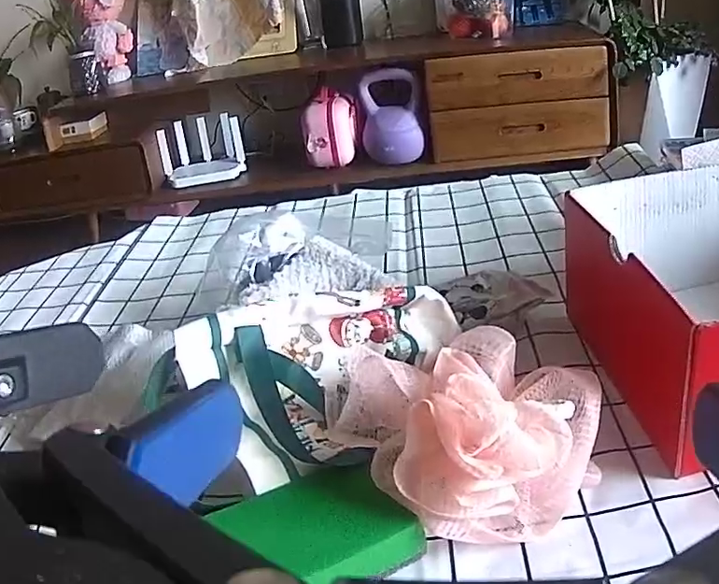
[request] Point to the wooden cabinet. Format: JSON
[reply] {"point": [393, 121]}
[request] Is the point at x=627, y=422 nearer to the camera than the point at x=190, y=99, or the other way round? Format: JSON
[reply] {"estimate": "point at x=627, y=422"}
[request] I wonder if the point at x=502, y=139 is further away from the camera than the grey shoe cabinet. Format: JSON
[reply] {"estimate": null}
[request] Locate a green sponge and estimate the distance from the camera (m). Format: JSON
[reply] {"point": [323, 528], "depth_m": 0.35}
[request] What's the straight distance from the point at x=265, y=341 over to the point at x=53, y=204? Give it in m. Format: JSON
[reply] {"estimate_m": 1.90}
